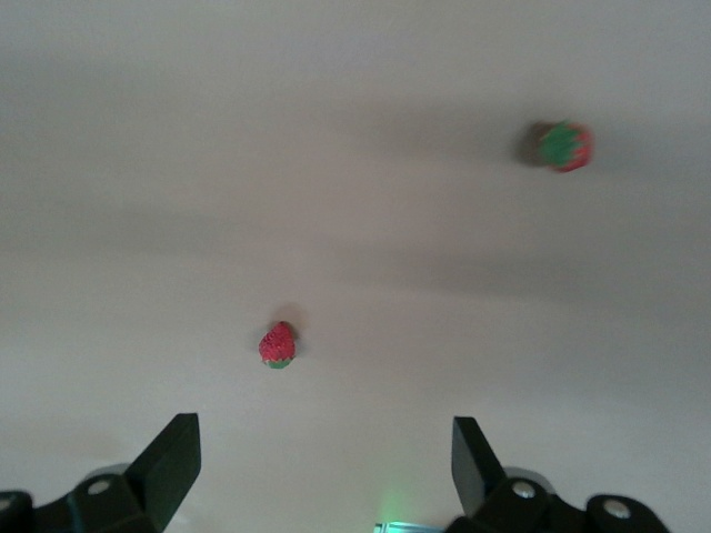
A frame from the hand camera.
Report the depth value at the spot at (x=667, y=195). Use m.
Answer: roughly 0.311 m
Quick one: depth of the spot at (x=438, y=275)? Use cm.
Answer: roughly 35.2 cm
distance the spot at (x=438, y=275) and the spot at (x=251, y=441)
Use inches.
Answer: roughly 11.1 in
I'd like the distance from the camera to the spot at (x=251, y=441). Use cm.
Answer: roughly 46.8 cm
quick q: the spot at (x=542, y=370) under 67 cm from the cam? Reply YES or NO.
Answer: YES
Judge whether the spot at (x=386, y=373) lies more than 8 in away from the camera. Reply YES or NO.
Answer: YES
